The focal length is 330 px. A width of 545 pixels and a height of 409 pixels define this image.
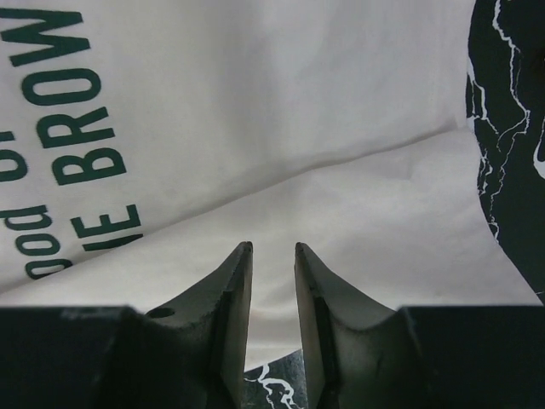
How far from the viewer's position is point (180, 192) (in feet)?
0.55

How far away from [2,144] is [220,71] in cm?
10.3

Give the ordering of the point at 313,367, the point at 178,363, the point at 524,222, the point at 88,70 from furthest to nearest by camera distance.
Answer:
the point at 524,222 → the point at 88,70 → the point at 313,367 → the point at 178,363

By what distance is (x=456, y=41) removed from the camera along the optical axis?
0.17 metres

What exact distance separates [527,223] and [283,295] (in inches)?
6.52

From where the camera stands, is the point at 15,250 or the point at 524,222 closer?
the point at 15,250

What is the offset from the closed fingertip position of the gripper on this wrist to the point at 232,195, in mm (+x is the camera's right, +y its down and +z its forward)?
(-21, -26, 25)

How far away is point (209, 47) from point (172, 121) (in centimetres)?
3.7

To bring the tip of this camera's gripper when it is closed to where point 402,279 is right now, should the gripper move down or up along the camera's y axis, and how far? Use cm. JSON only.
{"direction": "down", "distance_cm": 2.6}

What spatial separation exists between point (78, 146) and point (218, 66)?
7.5 cm

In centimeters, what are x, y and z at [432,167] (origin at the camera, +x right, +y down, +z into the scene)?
(8.8, -2.3, 18.7)

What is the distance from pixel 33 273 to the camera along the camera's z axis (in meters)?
0.17

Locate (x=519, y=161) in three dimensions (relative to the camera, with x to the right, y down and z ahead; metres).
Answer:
(0.145, -0.028, 0.197)

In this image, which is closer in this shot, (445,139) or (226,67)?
(226,67)

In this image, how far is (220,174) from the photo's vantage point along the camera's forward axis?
0.17m

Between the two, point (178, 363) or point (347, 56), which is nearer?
point (178, 363)

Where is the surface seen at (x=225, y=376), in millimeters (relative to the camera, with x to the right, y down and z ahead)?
(-12, 39, 77)

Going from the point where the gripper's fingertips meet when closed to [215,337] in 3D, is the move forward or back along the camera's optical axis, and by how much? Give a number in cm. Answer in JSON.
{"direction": "back", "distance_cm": 8.3}

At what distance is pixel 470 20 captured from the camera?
163 millimetres

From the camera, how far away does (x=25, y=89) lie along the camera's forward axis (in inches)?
5.58

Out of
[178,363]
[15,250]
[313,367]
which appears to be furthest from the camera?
[15,250]

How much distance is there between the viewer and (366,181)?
183 millimetres

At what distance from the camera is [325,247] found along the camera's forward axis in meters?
0.20

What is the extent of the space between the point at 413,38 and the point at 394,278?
0.14 meters

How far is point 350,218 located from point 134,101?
0.13 m

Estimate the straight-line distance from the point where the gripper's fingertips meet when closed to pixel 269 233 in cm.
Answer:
3.7

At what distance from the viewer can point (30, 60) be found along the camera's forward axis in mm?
139
